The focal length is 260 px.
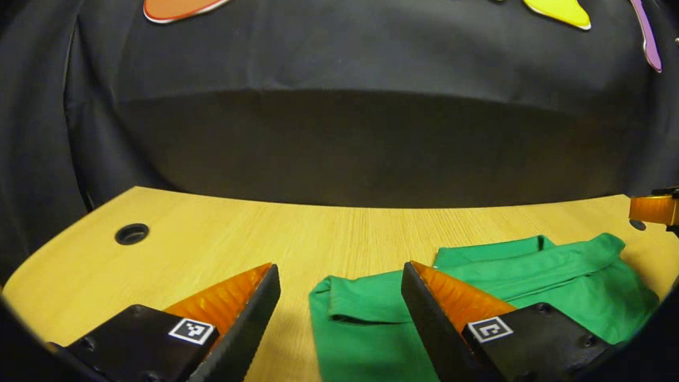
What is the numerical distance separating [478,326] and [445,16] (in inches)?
13.66

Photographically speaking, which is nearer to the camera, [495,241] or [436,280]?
[436,280]

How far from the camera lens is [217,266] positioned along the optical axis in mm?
237

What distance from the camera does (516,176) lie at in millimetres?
329

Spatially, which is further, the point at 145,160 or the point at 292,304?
the point at 145,160

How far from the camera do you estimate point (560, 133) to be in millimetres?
275

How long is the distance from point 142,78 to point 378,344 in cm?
49.8

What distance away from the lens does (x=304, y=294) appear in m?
0.212

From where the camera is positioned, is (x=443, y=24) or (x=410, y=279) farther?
(x=443, y=24)

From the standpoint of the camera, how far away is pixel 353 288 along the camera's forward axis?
0.213 metres

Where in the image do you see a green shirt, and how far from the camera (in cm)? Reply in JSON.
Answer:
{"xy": [387, 337], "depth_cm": 16.1}

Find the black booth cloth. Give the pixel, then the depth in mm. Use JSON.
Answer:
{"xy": [355, 138], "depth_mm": 314}

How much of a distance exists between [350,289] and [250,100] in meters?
0.276

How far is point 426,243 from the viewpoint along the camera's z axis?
28.8 centimetres

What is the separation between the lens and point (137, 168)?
0.378 m

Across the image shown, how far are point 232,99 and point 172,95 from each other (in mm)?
109

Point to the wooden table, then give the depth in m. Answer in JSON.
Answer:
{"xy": [220, 242], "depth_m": 0.278}

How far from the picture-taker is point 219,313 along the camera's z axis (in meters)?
0.090

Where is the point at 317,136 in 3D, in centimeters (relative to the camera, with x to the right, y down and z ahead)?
(-2.8, -7.8, 31.7)

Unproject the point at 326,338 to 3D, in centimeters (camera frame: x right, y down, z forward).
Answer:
(-1.0, 12.7, 16.3)
